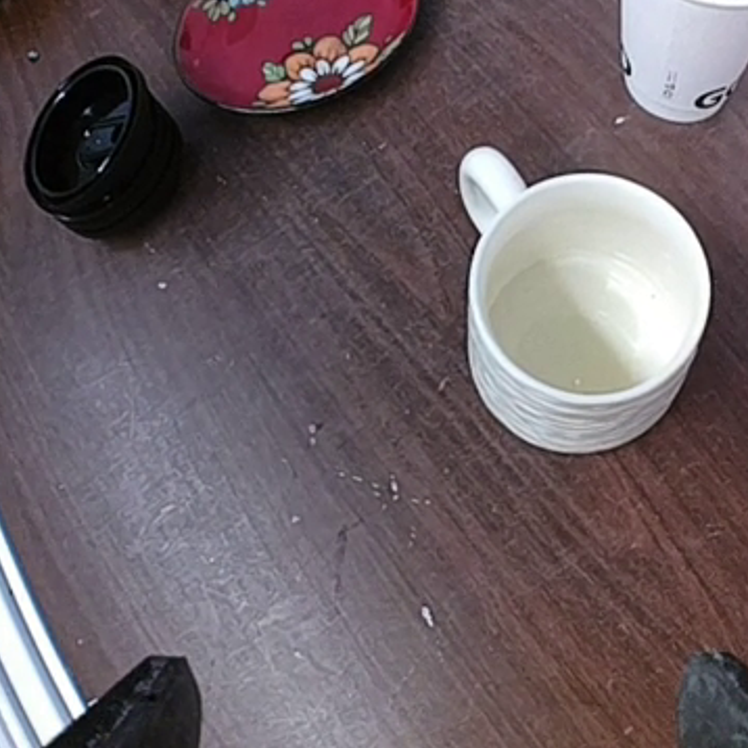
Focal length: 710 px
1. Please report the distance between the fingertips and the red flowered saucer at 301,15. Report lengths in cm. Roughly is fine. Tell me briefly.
approx 42cm
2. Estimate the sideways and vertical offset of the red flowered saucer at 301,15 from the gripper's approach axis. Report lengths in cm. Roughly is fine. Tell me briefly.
Shift 8cm left and 10cm up.
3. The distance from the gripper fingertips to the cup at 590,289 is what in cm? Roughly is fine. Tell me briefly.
Something like 24cm.
